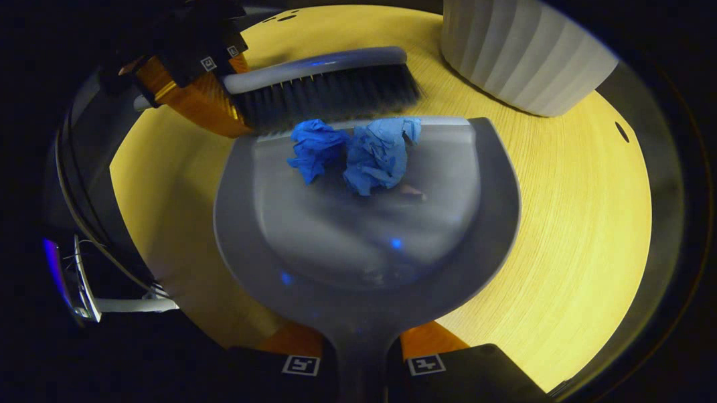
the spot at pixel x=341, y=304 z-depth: 5 in
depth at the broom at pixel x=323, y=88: 5 in
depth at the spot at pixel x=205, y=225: 6 in
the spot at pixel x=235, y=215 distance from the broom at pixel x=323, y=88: 5 in
